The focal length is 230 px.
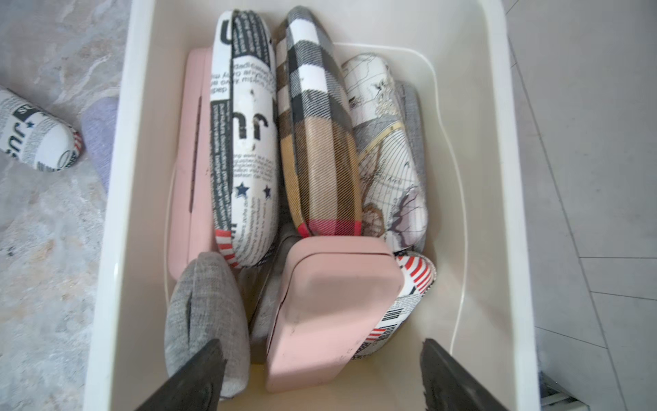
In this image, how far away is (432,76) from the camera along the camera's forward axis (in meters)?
0.210

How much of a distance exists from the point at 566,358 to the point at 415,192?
0.352 metres

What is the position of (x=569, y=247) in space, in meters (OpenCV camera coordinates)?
(0.306, 0.033, 0.279)

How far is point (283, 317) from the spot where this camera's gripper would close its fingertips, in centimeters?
5.1

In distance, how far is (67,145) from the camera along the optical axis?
27.5 centimetres

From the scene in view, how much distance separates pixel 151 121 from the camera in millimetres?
135

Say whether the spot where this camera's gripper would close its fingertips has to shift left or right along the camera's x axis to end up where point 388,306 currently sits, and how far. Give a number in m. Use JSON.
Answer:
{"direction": "right", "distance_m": 0.045}

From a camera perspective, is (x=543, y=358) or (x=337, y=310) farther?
(x=543, y=358)

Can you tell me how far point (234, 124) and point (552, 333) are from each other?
0.462 meters

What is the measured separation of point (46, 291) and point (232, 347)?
34.0 cm

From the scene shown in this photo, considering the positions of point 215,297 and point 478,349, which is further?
point 478,349

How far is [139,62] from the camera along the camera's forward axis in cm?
13.1

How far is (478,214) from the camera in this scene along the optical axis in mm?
158

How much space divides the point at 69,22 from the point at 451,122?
51.0 centimetres

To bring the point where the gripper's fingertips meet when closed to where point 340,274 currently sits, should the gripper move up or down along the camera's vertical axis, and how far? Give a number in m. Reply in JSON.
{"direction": "up", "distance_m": 0.022}

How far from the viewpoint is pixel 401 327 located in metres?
0.217

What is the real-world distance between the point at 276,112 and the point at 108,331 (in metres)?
0.147

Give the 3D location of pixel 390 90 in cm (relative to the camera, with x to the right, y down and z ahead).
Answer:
(5.7, -9.4, 18.2)

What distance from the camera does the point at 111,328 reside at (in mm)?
114

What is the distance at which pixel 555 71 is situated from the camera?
0.848 ft

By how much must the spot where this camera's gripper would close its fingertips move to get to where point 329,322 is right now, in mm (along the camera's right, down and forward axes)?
(6, 11, 51)

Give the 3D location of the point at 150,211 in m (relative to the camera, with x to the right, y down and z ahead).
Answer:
(-0.098, -0.003, 0.134)

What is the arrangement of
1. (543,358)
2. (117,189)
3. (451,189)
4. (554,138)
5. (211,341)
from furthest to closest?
(543,358)
(554,138)
(451,189)
(117,189)
(211,341)

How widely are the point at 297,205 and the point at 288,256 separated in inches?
1.16

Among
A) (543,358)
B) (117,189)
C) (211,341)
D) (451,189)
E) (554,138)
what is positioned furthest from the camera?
(543,358)

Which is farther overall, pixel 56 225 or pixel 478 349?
pixel 56 225

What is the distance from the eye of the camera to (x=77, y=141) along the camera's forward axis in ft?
0.933
